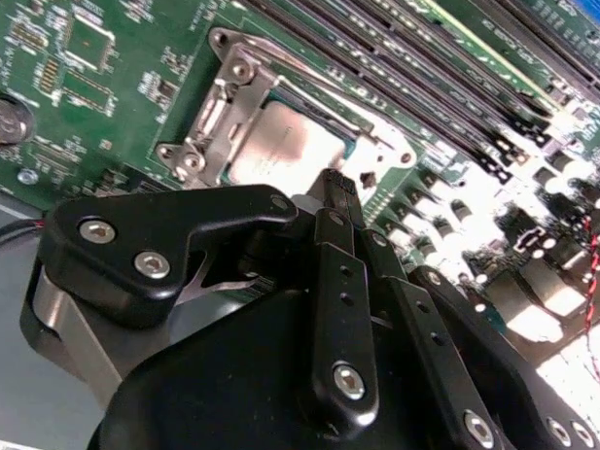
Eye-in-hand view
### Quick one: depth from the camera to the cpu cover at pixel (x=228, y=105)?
Looks like 6.2in.

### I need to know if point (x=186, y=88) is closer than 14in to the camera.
Yes

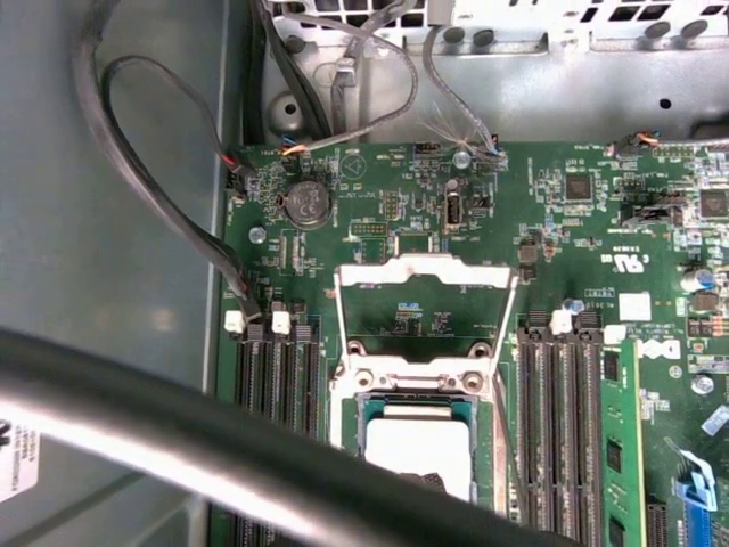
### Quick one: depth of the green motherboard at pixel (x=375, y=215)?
Looks like 8.2in.

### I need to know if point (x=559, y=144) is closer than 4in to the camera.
No

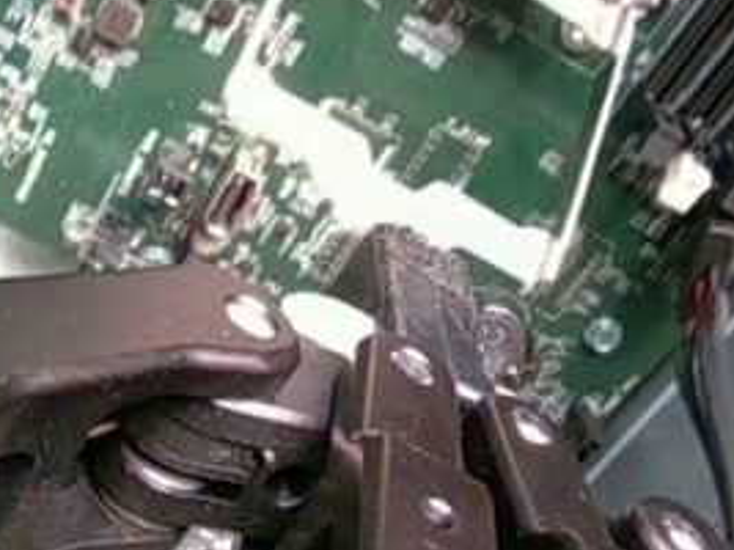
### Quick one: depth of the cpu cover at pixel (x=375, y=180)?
Looks like 6.8in.

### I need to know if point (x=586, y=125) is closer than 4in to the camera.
No

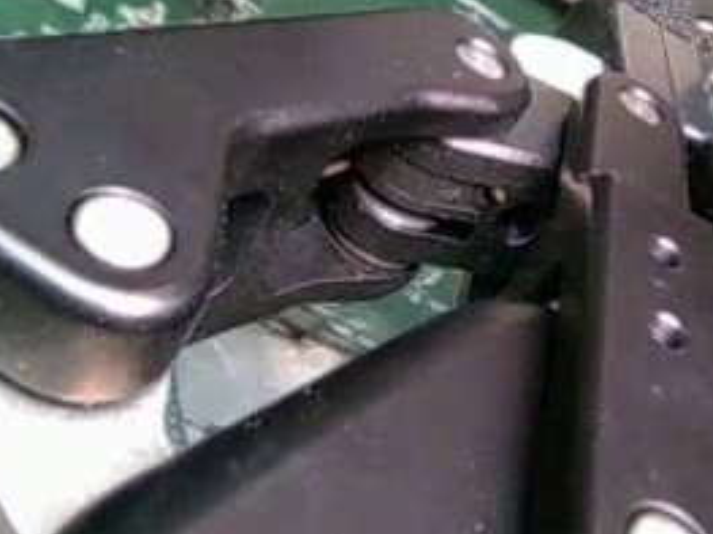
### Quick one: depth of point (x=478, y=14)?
Looks like 7.5in.

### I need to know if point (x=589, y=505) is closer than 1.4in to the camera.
No

